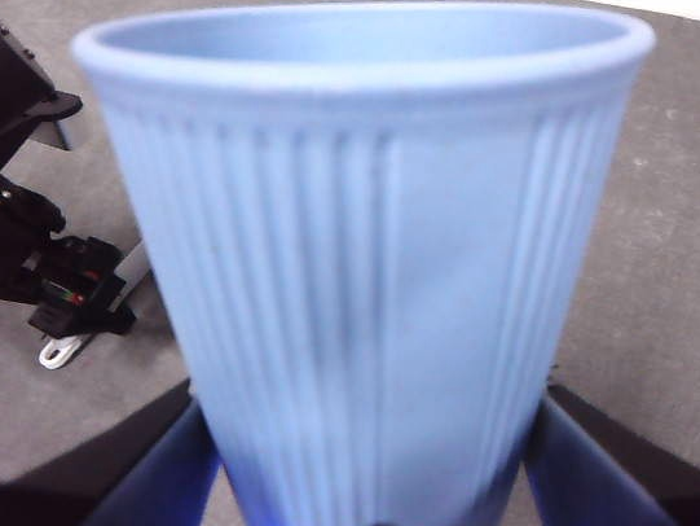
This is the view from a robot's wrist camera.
<question>Camera distance of point (272,413)? Use inches. Roughly is fine.</question>
<answer>about 3 inches</answer>
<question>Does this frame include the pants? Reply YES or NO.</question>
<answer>NO</answer>
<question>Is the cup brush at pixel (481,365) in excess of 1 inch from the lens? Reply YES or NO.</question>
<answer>No cup brush in view, so I can't say.</answer>
<question>how far is point (585,144) from the cup at pixel (377,253) in real life
Use inches. Roughly is fine.</question>
<answer>about 1 inch</answer>
